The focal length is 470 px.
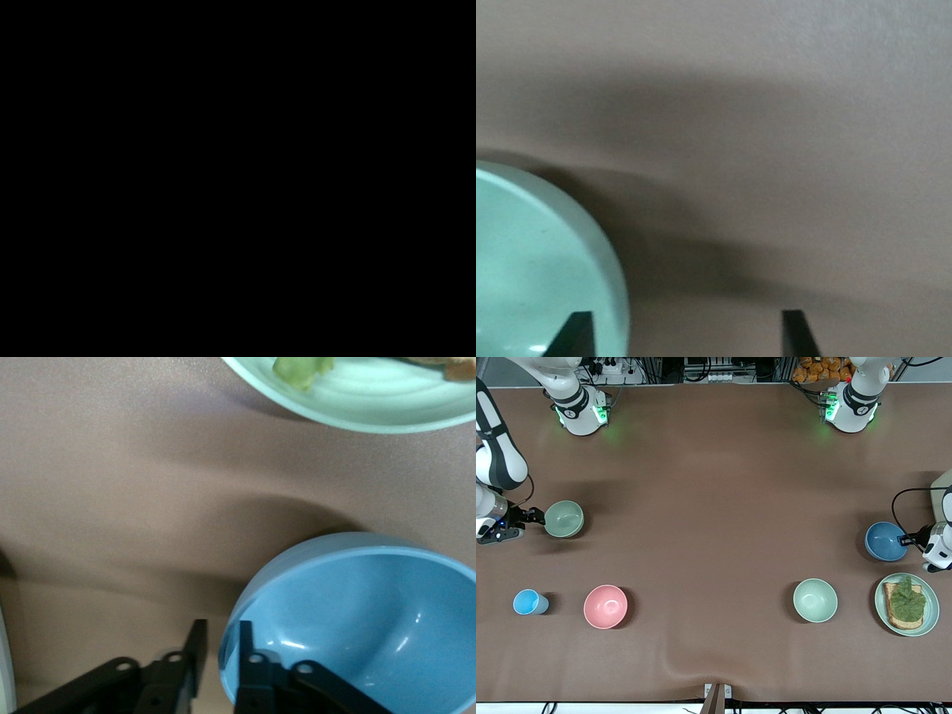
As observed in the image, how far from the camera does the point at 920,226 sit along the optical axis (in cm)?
20.3

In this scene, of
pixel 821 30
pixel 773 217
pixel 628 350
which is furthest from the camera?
pixel 628 350

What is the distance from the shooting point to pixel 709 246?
8.47 inches

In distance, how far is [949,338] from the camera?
215 mm

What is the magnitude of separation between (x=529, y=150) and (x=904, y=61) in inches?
6.61

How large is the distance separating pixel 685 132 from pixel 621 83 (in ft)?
0.115

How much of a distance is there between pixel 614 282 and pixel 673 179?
0.170 ft

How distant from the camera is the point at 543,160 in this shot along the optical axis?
0.214 meters

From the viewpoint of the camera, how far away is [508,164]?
0.216m

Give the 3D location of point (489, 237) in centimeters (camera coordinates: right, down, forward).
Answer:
(-10.7, 2.8, 22.3)

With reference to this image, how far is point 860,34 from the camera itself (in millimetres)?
185

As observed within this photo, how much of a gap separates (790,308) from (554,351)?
0.119 metres

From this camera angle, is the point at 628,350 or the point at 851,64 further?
the point at 628,350

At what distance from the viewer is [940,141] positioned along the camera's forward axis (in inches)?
7.58

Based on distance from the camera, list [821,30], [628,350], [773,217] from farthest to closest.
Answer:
[628,350] → [773,217] → [821,30]

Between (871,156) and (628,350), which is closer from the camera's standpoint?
(871,156)

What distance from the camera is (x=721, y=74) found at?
195 mm

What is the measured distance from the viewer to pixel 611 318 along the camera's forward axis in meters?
0.180

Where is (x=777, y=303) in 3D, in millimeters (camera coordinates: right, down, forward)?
(29, 58, 219)

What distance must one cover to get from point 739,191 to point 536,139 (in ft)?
0.312

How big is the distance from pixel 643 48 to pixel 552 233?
95 millimetres

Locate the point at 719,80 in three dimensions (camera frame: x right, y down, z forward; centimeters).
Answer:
(0.2, -4.2, 19.6)

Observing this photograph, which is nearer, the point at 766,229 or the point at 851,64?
the point at 851,64
